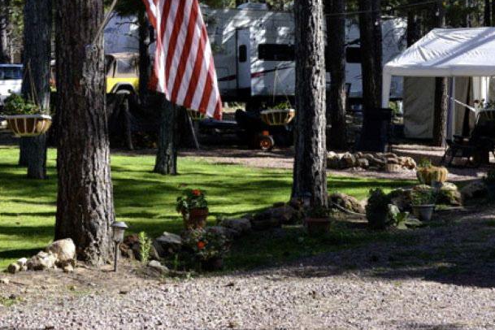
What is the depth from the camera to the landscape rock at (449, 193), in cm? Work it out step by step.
Edges: (437, 194), (461, 194)
True size across the view ≈ 30.7 cm
Apparent size = 461 - 437 = 24 px
Focal length ≈ 940 px
Distance from the camera = focal length × true size / apparent size = 940 × 30.7 / 24 = 1202.4 cm
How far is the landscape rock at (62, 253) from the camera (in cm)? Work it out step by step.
Edges: (45, 249), (76, 249)
True size across the view ≈ 23.5 cm
Apparent size = 76 - 45 = 31 px
Distance from the camera = focal length × true size / apparent size = 940 × 23.5 / 31 = 712.6 cm
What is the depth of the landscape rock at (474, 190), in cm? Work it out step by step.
Edges: (459, 188), (486, 188)
True size across the view ≈ 35.1 cm
Apparent size = 486 - 459 = 27 px
Distance from the camera = focal length × true size / apparent size = 940 × 35.1 / 27 = 1222.0 cm
